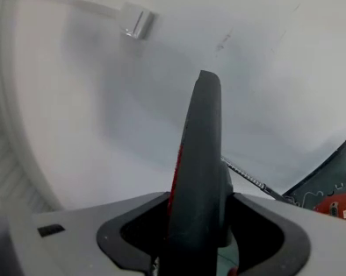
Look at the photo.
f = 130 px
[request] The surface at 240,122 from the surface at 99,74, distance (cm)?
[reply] 67.3 centimetres.
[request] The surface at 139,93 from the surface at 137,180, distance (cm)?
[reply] 61.6 centimetres.
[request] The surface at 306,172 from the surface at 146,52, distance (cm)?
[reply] 108.7 centimetres.
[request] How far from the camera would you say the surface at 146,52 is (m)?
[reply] 0.464 metres.
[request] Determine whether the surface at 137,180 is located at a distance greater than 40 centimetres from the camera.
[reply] Yes.
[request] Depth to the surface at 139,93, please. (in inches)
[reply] 22.3 inches.
